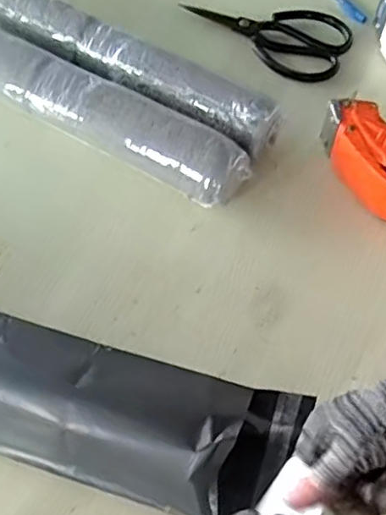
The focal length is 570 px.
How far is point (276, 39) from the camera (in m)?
0.675
